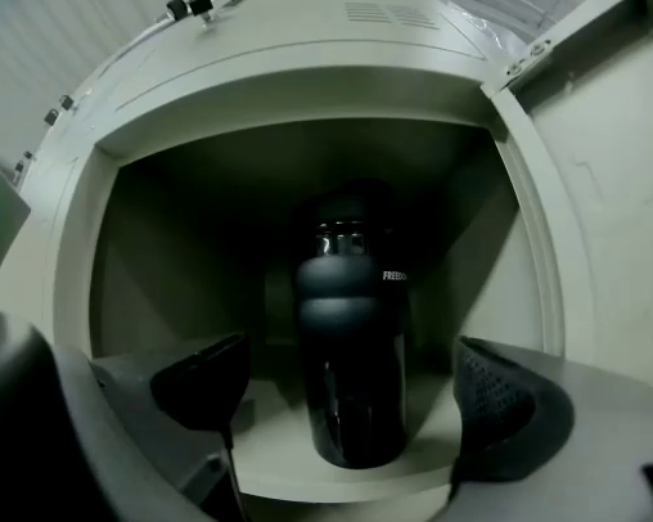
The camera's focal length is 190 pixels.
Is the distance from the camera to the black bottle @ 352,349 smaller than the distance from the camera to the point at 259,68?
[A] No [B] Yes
A
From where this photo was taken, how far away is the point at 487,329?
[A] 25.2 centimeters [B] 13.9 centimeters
B
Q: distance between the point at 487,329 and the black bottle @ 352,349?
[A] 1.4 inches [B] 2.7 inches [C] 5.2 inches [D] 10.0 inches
C
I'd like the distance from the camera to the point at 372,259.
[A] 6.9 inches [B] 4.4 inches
B
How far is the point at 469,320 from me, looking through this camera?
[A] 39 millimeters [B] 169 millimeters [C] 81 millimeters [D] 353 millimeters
B
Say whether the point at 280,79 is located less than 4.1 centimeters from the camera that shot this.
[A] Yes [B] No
B
